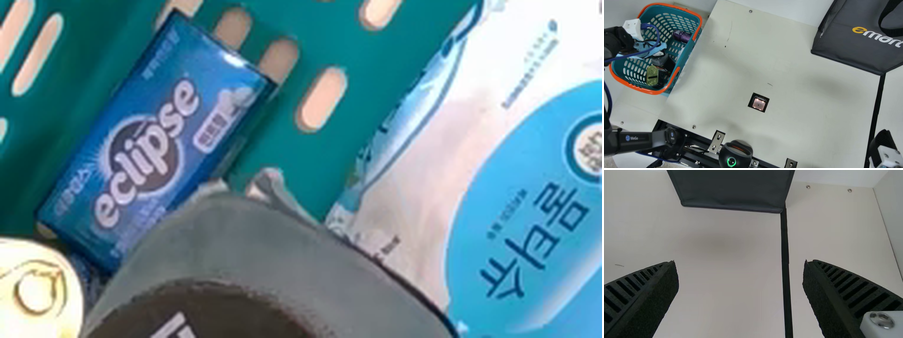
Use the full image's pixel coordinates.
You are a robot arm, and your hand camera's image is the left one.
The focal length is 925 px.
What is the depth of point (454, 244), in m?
0.256
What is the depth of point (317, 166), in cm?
29.4
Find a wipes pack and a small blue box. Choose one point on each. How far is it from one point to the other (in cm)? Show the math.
Wipes pack: at (586, 171), depth ≈ 25.1 cm
Small blue box: at (156, 142), depth ≈ 27.3 cm
Offset in the image plane ≈ 12.1 cm
Depth offset = 27.3 - 25.1 = 2.2 cm
Distance = √(offset in the image plane² + depth offset²) = √(12.1² + 2.2²) = 12.3 cm
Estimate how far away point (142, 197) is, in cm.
27.6
